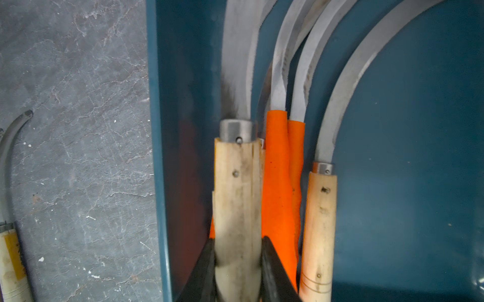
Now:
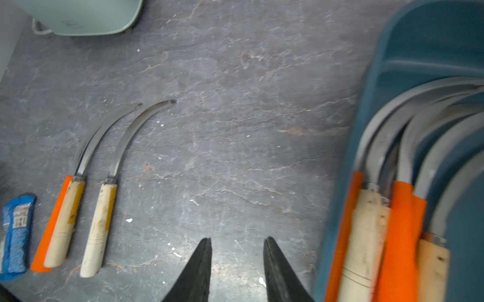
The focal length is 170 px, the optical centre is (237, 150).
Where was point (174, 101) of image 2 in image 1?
[29, 112]
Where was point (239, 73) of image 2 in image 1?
[80, 45]
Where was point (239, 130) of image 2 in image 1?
[104, 118]
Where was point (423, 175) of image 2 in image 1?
[297, 91]
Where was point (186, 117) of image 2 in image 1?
[48, 125]
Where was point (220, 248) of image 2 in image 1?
[130, 255]
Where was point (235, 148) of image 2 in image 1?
[107, 142]
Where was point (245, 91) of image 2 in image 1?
[95, 66]
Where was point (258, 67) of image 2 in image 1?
[97, 28]
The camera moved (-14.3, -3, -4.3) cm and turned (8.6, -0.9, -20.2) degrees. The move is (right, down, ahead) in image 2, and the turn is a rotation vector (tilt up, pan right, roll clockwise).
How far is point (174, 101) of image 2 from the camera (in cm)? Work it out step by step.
In image 1: (29, 112)
Lens distortion: small
With the camera's turn undone = (29, 112) rotated by (-8.6, 0.9, 20.2) degrees = (65, 74)
Shift in x = 65 - 174 = -109 px
Pixels from centre = 65 - 237 = -172 px
Depth = (focal length · move right - pixels from centre · move ahead) / shift = (170 · (-14.3) - (-172) · (-4.3)) / (-109) = (-2431 - 739.6) / (-109) = -3170.6 / (-109) = 29.1 cm
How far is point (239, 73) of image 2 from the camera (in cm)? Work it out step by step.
In image 1: (80, 45)
Lens distortion: small, but non-square pixels can throw off triangulation
Depth by eye ≈ 27.2 cm
